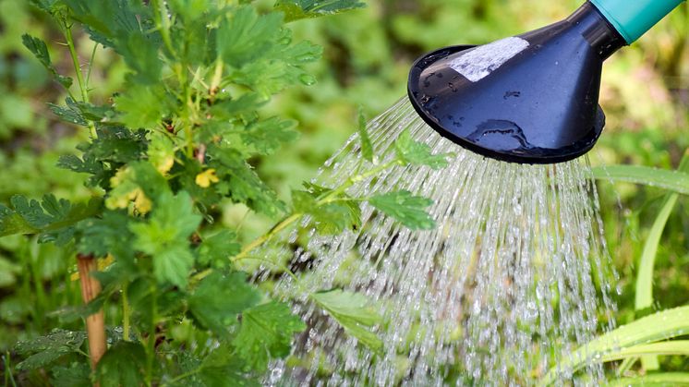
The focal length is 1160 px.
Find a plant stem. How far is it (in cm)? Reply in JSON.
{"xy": [298, 215], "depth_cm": 71.1}
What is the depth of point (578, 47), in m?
0.77
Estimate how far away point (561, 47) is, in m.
0.77
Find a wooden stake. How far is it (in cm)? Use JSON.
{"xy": [99, 316], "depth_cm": 73.6}
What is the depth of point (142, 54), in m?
0.64
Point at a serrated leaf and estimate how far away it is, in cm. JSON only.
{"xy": [169, 237], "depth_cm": 64.2}
